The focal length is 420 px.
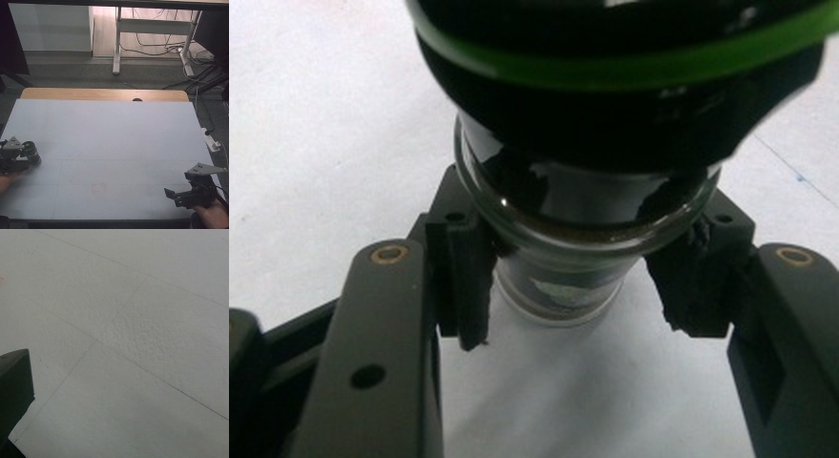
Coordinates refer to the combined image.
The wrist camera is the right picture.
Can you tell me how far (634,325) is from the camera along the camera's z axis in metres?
0.131

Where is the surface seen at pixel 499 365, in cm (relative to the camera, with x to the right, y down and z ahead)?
(-1.1, 4.2, 12.8)

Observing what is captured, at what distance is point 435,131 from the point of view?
0.160 meters

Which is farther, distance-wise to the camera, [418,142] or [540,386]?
[418,142]

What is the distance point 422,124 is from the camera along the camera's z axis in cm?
16.1

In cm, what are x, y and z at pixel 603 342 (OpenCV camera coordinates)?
(2.2, 3.6, 13.0)

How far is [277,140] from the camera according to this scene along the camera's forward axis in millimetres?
159

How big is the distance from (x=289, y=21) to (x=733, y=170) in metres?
0.195

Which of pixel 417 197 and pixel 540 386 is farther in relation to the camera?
pixel 417 197

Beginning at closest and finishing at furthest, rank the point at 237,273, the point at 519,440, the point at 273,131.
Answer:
the point at 519,440
the point at 237,273
the point at 273,131

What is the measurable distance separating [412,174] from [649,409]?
0.112m

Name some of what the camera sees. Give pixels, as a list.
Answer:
- jar [557,237]

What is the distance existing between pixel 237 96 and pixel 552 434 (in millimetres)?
174

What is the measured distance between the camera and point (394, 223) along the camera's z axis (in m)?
0.146

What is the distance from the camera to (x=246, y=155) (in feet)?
0.515

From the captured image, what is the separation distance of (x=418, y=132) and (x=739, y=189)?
0.121 meters

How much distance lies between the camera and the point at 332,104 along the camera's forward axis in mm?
165

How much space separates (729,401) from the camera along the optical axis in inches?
4.83
